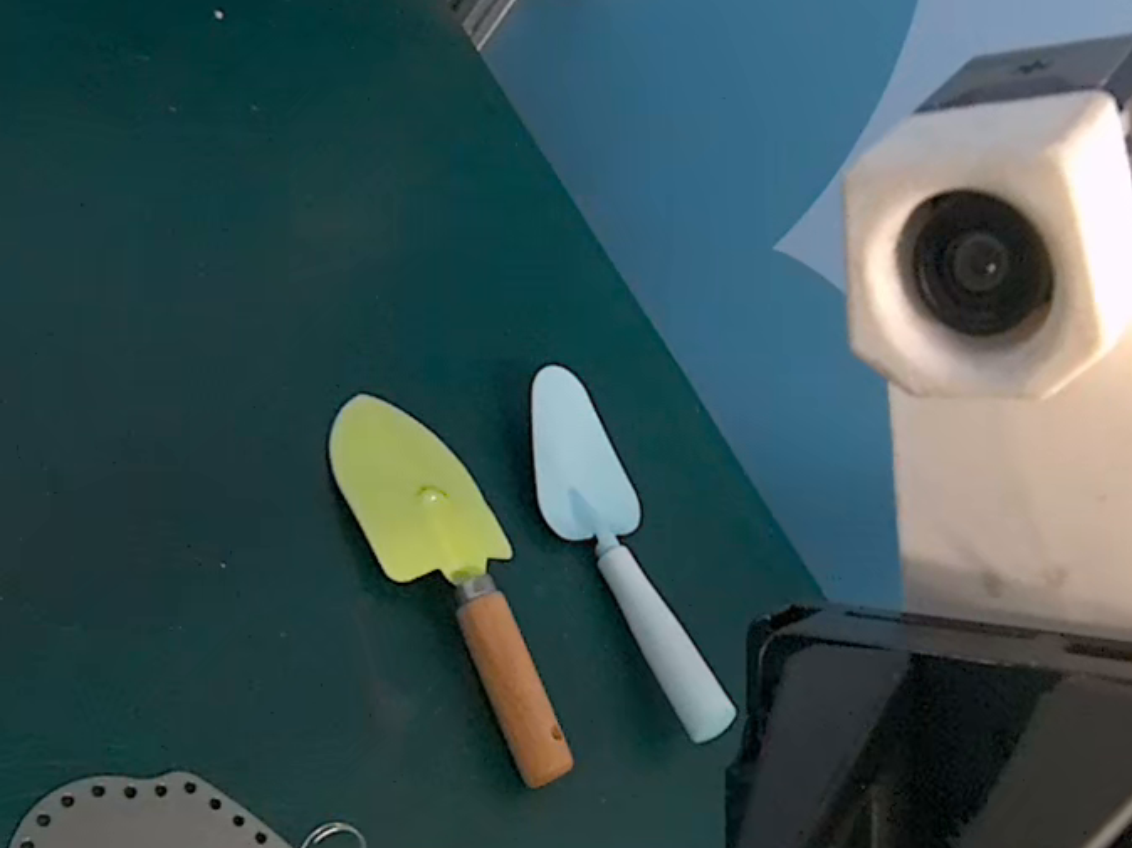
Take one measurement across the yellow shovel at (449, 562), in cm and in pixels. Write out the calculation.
Actual size ≈ 18.5 cm
Edge pixels: (354, 399), (569, 769)
Apparent size = sqrt((569 - 354)^2 + (769 - 399)^2) = 428 px
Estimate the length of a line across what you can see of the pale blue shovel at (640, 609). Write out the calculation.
Actual size ≈ 18.9 cm
Edge pixels: (532, 384), (704, 741)
Apparent size = sqrt((704 - 532)^2 + (741 - 384)^2) = 396 px
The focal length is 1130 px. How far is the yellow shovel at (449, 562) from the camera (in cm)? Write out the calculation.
Depth = focal length * actual size / apparent size = 1130 * 18.5 / 428 = 48.8 cm
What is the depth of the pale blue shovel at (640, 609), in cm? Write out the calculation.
Depth = focal length * actual size / apparent size = 1130 * 18.9 / 396 = 53.9 cm
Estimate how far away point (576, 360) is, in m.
0.653
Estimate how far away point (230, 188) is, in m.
0.524
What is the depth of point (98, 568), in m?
0.396
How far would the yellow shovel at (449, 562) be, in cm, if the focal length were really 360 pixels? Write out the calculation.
Depth = focal length * actual size / apparent size = 360 * 18.5 / 428 = 15.6 cm
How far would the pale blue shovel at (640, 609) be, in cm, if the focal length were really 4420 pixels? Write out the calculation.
Depth = focal length * actual size / apparent size = 4420 * 18.9 / 396 = 211.0 cm
